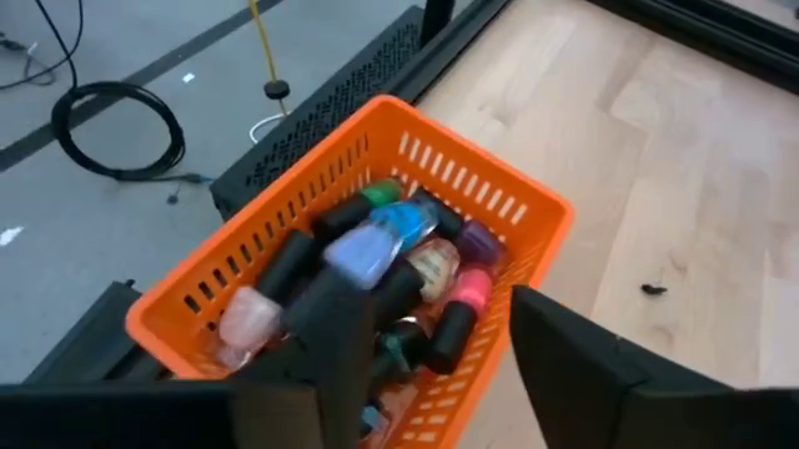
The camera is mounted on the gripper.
[INFO] TCP to the pale blue bottle seen at [362, 255] along tool axis: 5.7 cm.
[INFO] the pale blue bottle seen at [362, 255] lateral position vs fingertips: Left 2.7 cm.
